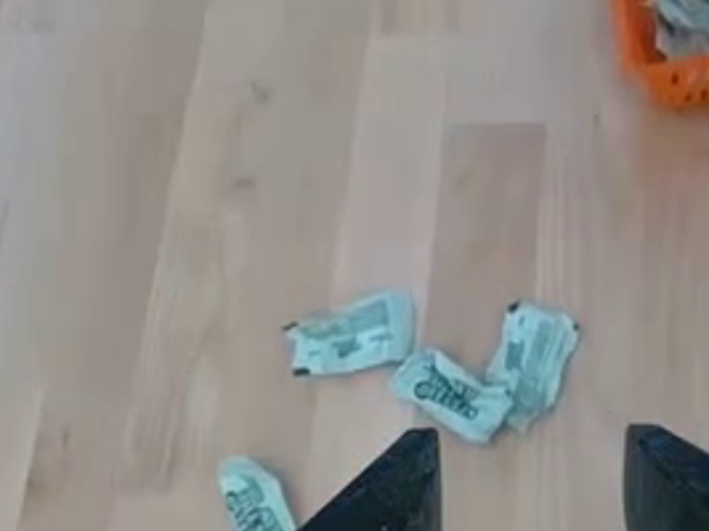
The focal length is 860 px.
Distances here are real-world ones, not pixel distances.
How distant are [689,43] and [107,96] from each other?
0.986 feet

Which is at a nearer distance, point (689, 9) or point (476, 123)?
point (689, 9)

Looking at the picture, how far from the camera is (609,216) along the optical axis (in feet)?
1.224

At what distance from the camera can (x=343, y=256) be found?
1.340 feet

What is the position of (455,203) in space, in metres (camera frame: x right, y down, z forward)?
(0.048, -0.029, 0.399)

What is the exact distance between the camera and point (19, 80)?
504 millimetres

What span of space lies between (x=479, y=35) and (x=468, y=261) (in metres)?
0.116

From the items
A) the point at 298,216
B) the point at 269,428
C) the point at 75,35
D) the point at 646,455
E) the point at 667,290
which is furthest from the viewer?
the point at 75,35

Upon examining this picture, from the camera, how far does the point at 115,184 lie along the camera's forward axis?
462 mm

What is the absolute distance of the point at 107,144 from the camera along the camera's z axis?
0.472 m

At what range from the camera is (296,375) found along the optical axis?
0.397 metres

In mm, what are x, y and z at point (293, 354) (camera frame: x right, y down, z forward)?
(-27, 41, 401)

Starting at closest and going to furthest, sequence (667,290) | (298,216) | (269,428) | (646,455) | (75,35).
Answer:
(646,455)
(667,290)
(269,428)
(298,216)
(75,35)

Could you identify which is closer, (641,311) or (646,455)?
(646,455)

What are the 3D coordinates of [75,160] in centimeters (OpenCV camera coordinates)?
(-14.6, -5.5, 47.5)

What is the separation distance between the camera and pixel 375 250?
1.326 ft

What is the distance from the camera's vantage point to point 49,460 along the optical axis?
424 millimetres

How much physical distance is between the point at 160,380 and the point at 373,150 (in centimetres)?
15.0

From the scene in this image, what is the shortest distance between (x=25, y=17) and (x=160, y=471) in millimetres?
280

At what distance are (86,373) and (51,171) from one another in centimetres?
11.6

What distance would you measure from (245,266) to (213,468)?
9.6 cm

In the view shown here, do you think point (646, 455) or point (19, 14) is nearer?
point (646, 455)

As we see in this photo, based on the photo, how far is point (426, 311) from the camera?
0.387 metres
